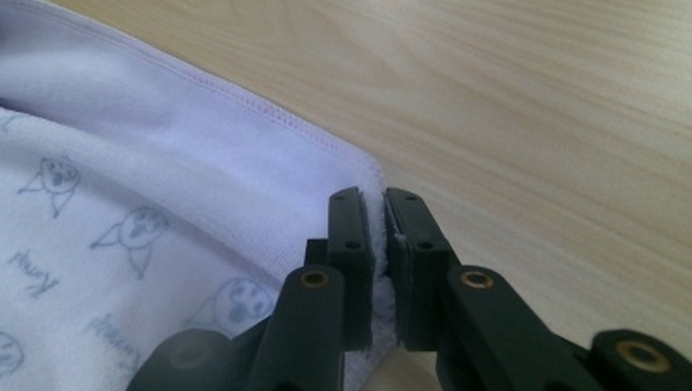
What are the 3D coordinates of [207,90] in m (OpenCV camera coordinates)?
(-0.060, -0.046, 0.162)

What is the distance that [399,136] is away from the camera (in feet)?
0.47

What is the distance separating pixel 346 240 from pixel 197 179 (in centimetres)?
7.2

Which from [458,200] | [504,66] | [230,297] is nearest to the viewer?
[230,297]

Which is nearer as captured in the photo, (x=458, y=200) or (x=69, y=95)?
(x=458, y=200)

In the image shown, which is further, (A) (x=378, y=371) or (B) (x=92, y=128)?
(B) (x=92, y=128)

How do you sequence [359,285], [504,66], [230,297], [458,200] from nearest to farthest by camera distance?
[359,285] → [230,297] → [458,200] → [504,66]

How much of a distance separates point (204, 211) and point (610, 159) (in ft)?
0.44

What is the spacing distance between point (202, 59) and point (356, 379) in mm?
163

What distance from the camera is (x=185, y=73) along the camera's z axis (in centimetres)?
16.8

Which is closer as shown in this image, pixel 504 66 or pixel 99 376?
pixel 99 376

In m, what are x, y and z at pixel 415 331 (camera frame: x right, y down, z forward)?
(0.014, 0.029, 0.079)

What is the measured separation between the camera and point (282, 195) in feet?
0.41

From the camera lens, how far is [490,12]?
168 mm

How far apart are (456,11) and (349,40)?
1.99 inches

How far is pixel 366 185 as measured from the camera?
4.75 inches

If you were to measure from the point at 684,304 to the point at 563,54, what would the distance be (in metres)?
0.10

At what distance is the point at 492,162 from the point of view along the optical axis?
133 millimetres

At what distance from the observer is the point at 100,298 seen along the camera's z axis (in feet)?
0.36

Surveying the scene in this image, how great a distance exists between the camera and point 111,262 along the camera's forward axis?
11.6 centimetres

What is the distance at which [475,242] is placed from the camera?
121 millimetres

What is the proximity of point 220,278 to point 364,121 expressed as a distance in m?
0.08

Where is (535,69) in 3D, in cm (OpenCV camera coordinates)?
(7.5, -5.0, 15.0)
